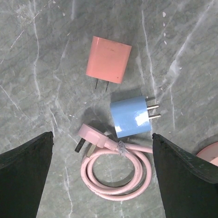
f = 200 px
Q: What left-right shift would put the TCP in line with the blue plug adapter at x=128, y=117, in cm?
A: right by 2.7
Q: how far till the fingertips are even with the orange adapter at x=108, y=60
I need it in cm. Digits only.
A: 9.7
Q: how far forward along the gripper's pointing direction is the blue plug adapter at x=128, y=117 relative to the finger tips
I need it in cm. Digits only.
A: 6.3
